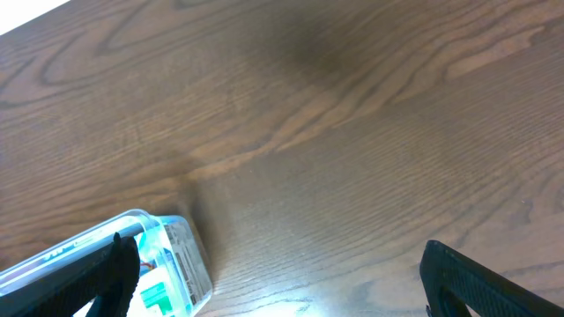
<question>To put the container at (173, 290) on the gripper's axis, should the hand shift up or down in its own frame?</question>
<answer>down</answer>
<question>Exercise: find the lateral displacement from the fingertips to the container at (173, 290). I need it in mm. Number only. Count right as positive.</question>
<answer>-110</answer>
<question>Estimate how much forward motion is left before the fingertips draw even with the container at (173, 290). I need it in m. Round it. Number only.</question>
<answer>0.14</answer>
